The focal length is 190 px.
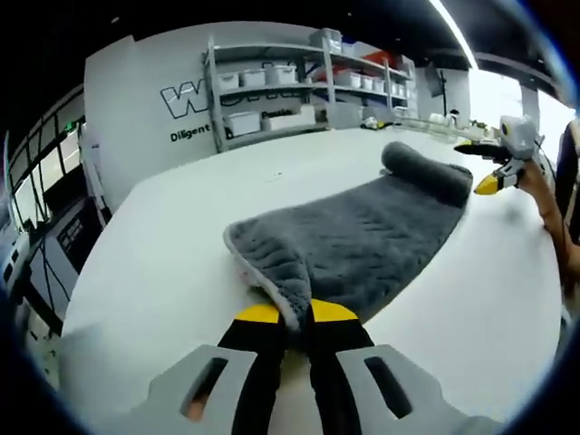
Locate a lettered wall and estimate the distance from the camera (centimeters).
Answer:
[181, 100], 177.9 centimeters

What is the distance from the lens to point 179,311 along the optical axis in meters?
0.141

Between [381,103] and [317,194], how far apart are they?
14.354 ft

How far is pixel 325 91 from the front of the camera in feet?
8.928

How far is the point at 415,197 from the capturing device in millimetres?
262

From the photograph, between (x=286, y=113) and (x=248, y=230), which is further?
(x=286, y=113)

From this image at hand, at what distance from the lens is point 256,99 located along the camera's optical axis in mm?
2301

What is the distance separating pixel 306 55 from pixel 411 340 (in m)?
3.192

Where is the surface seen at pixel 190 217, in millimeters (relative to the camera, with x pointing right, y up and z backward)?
(-182, 0, -306)

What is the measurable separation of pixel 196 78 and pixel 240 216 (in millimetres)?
2579

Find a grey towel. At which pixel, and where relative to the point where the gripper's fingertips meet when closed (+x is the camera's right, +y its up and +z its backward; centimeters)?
(362, 231), offset (7.3, 3.6, -6.4)

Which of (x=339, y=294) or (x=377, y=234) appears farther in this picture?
(x=377, y=234)

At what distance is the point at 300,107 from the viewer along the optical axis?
2.315 m

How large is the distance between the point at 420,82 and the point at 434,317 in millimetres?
6310

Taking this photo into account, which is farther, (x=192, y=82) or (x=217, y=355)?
(x=192, y=82)

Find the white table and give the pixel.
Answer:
(181, 263)

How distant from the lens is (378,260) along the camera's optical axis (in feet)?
0.496

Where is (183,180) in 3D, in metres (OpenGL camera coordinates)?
(-0.350, 0.115, -0.531)

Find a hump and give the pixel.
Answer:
[426, 169]

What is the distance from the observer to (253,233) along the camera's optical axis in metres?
0.177

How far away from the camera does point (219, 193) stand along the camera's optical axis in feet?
1.250
